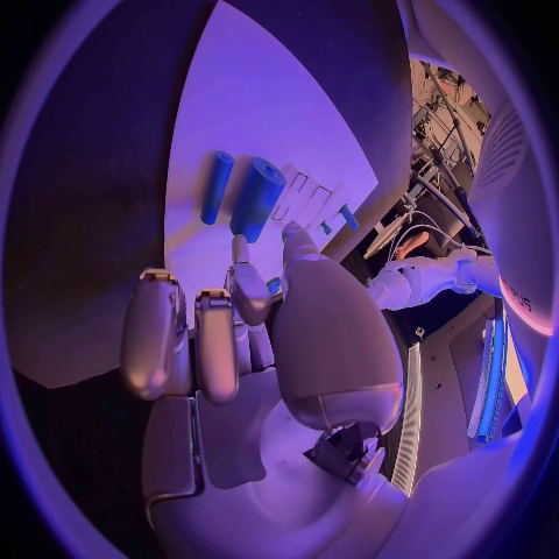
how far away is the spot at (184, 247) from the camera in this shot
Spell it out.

fourteen centimetres

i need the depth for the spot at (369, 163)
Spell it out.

twenty-two centimetres

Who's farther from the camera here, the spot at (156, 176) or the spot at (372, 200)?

the spot at (372, 200)

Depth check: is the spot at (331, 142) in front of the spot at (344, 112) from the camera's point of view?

no

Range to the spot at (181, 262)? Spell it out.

fifteen centimetres

